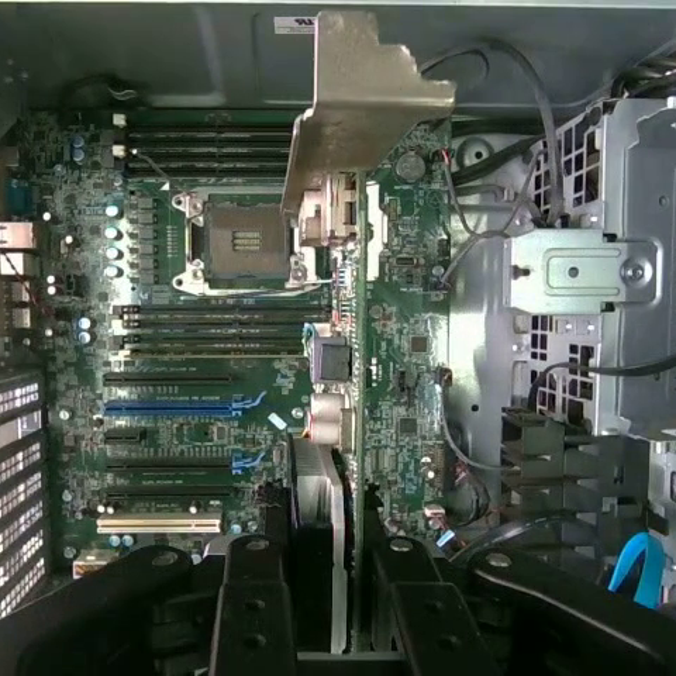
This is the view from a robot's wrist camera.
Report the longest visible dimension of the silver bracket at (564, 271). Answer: ~8.8 cm
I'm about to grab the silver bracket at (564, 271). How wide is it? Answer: ~4.7 cm
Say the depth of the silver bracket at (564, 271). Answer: ~31.3 cm
